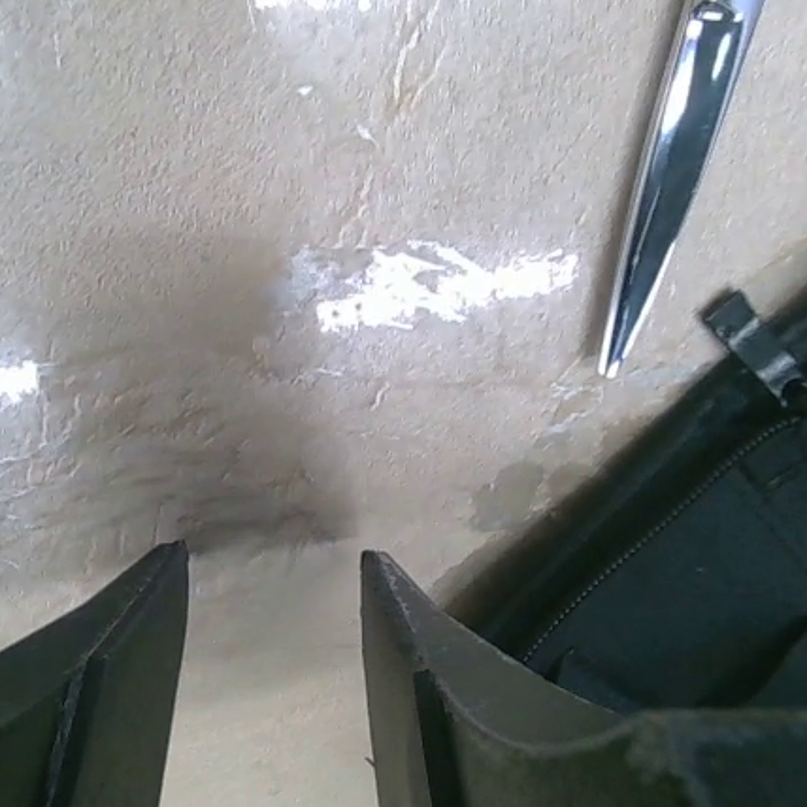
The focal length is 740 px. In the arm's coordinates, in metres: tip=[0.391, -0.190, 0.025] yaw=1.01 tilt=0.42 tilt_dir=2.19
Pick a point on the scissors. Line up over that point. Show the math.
Scissors: at (719, 19)
Where the gripper would land: (267, 535)
Offset right in the image ≈ 0.075 m
Offset up in the image ≈ 0.098 m
Image right, in the arm's axes = (cos(yaw), sin(yaw)) = (cos(1.01), sin(1.01)) = (0.532, 0.847)
Image up, in the arm's axes = (-sin(yaw), cos(yaw)) = (-0.847, 0.532)
Move = offset right × image right + offset up × image up = 0.075 × (0.532, 0.847) + 0.098 × (-0.847, 0.532) = (-0.043, 0.116) m
Target = tip + move = (0.391, -0.190) + (-0.043, 0.116) = (0.348, -0.074) m
Distance to move = √((-0.043)² + 0.116²) = 0.124 m
Lined up before the move (within 0.02 m)? 0.124 ≥ 0.02, so no
